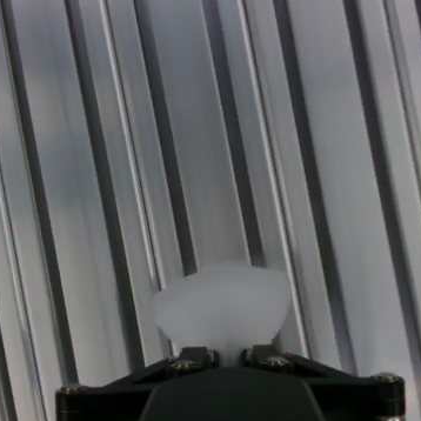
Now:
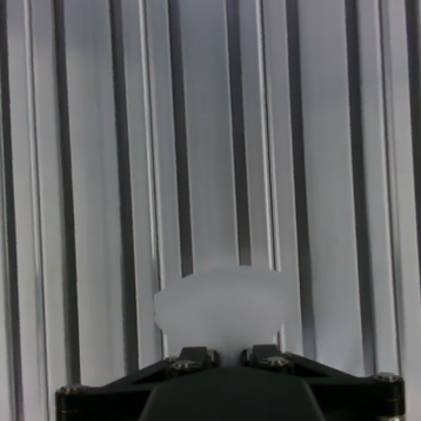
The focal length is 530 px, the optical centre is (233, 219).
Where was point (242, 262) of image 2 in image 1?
[255, 263]
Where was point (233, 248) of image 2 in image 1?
[242, 249]
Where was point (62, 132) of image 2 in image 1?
[27, 143]
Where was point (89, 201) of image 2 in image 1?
[69, 219]
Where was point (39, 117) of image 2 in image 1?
out of view
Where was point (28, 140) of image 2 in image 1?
out of view
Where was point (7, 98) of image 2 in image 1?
out of view
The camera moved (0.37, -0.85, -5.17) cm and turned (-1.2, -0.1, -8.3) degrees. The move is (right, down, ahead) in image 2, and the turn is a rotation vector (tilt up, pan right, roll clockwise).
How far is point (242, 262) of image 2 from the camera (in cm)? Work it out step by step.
Match in image 1: (255, 263)
Lens distortion: small
With the camera's turn undone = (255, 263) rotated by (1.2, 0.1, 8.3) degrees = (250, 255)
Shift in x = 250 - 242 = 8 px, too small to triangulate
Depth ~ 36.1 cm
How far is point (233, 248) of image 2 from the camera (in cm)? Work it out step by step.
Match in image 1: (242, 249)
Lens distortion: small
With the camera's turn undone = (242, 249) rotated by (1.2, 0.1, 8.3) degrees = (239, 239)
Shift in y = 239 - 248 = -9 px, too small to triangulate
Depth ~ 36.3 cm
